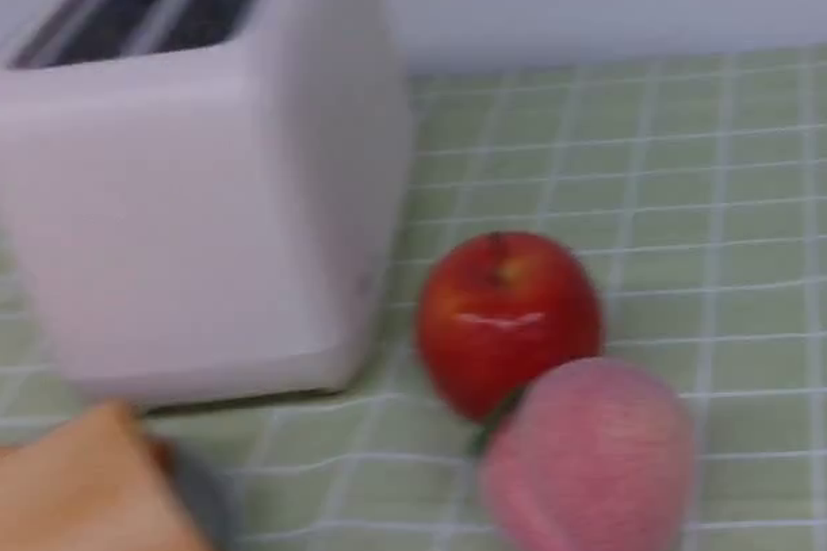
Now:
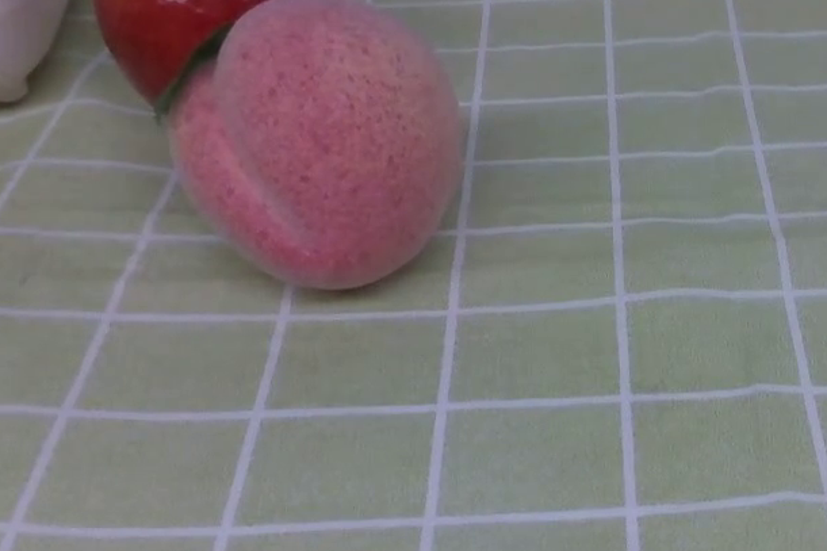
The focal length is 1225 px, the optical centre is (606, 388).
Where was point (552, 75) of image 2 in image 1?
[765, 368]
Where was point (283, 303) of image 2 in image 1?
out of view
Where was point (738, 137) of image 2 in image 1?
out of view
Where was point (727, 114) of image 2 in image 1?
out of view
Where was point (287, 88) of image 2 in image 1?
[562, 449]
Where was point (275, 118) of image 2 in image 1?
[552, 472]
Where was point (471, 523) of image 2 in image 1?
out of view
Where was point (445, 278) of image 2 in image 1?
out of view
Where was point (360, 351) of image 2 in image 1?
out of view
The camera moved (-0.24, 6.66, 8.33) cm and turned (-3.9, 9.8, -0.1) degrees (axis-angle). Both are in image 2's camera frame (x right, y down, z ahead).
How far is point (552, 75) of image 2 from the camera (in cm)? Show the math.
Same point in image 1: (765, 368)
Lens distortion: small
Without the rotation = (765, 368) rotated by (3.9, -9.8, 0.1) degrees = (555, 285)
Parallax in y = 285 - 75 = 210 px
Pixels from centre = 285 - 388 = -103 px
Depth = (focal length * move down - pixels from centre * move ahead) / parallax = (1225 * 6.66 - (-103) * 8.33) / 210 = (8158.5 - (-857.99)) / 210 = 9016.49 / 210 = 42.9 cm
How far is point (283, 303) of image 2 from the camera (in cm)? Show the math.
Same point in image 1: out of view, so can't triangulate
Depth by eye: about 33.9 cm
